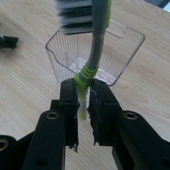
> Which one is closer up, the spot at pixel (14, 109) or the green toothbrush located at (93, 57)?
the green toothbrush located at (93, 57)
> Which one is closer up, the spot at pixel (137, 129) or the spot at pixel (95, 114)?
the spot at pixel (137, 129)
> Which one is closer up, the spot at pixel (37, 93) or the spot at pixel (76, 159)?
the spot at pixel (76, 159)
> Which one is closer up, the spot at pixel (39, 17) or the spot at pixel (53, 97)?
the spot at pixel (53, 97)
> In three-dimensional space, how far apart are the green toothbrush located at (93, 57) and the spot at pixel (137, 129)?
4 cm
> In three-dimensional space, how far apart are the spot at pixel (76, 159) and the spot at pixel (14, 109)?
14 cm
